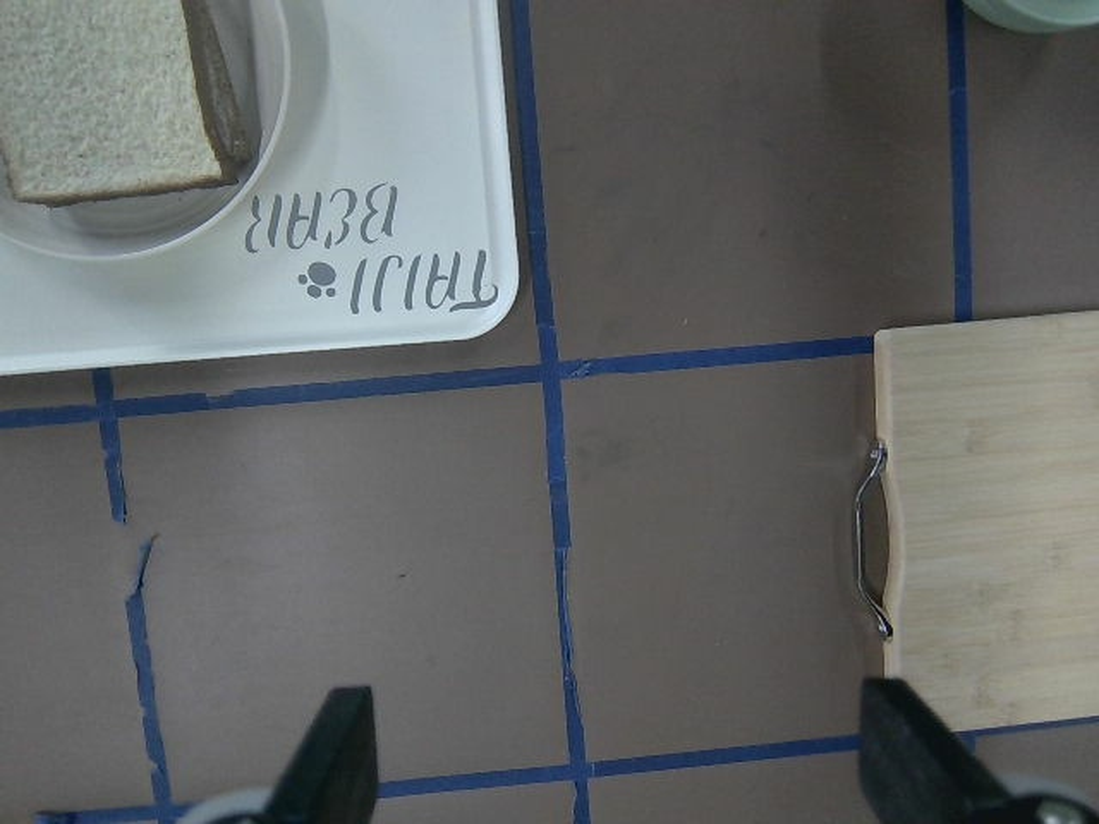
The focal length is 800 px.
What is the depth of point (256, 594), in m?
0.452
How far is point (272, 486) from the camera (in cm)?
44.6
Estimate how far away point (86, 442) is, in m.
0.439
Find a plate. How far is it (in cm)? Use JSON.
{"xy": [127, 227], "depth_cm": 42.3}
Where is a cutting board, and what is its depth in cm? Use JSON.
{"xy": [989, 402], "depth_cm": 44.6}
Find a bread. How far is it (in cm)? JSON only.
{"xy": [121, 107], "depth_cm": 38.3}
